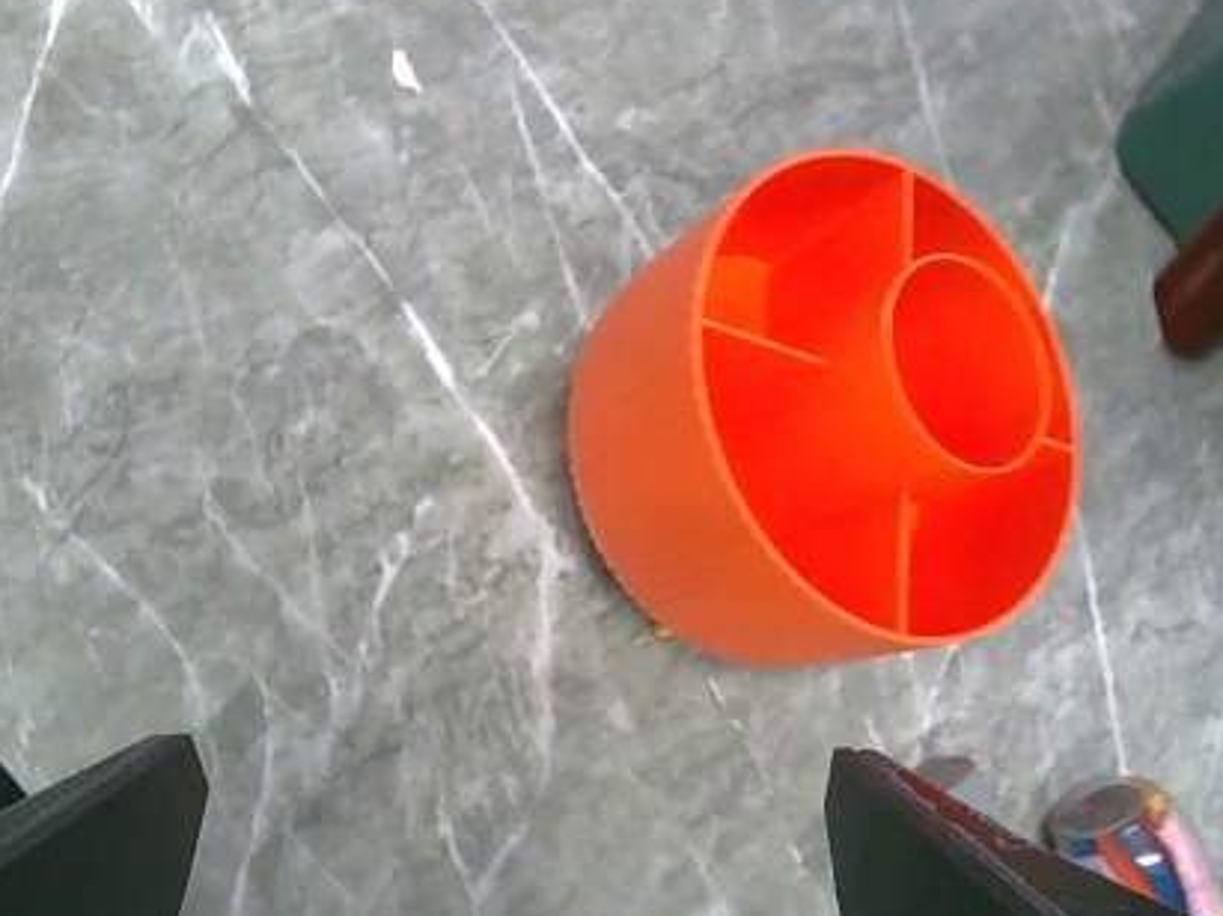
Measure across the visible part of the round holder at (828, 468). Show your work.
True size: about 14.6 cm
Edges: (780, 165), (857, 656)
Apparent size = sqrt((857 - 780)^2 + (656 - 165)^2) = 497 px
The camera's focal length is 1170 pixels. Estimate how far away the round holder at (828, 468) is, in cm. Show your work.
Depth = focal length * true size / apparent size = 1170 * 14.6 / 497 = 34.4 cm
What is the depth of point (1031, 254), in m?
0.51
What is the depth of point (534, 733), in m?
0.37
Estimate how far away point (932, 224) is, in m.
0.36
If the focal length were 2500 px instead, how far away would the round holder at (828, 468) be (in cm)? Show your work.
Depth = focal length * true size / apparent size = 2500 * 14.6 / 497 = 73.4 cm
